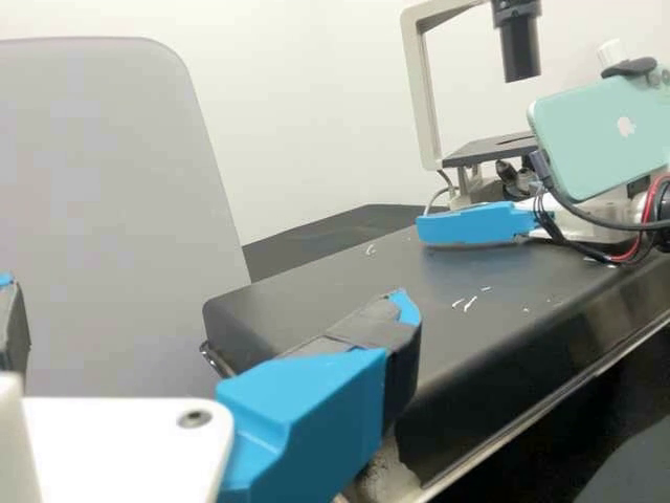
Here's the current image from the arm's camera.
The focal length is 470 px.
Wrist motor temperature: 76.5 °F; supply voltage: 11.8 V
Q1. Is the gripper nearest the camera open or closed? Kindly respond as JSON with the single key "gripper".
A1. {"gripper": "open"}

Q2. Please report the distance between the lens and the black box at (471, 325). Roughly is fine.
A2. Approximately 28 centimeters.

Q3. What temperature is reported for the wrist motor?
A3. 76.5 °F

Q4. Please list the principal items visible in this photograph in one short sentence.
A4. The photograph shows a microscope, a mint-green phone, a black box-like object, a grey panel, and blue and white robotic parts.

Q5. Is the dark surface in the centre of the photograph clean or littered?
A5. Littered with small white scraps

